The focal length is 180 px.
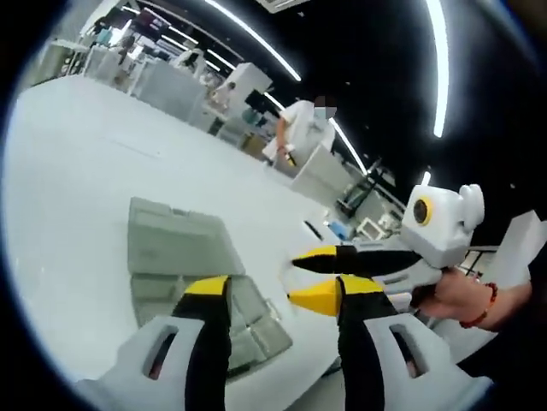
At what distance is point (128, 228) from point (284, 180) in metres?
1.260

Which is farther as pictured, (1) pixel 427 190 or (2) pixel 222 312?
(1) pixel 427 190

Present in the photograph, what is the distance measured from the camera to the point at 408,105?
230.2 cm

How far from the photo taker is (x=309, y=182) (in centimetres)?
130.0

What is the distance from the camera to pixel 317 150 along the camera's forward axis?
113.7cm

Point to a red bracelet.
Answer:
[493, 296]

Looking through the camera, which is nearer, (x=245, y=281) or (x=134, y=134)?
(x=245, y=281)

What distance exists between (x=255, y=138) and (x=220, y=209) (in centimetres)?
362.6

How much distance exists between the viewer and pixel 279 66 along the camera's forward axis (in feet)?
13.041

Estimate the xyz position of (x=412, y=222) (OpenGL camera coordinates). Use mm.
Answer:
(130, -23, -146)

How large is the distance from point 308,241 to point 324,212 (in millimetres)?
708

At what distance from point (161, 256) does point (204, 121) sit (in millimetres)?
2892

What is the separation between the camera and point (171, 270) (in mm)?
171

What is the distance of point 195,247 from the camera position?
230 mm

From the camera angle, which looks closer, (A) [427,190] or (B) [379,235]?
(A) [427,190]

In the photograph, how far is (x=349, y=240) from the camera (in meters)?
1.054

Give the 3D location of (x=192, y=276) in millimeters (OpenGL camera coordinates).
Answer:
(-101, -88, -175)

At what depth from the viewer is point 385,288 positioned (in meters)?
0.111
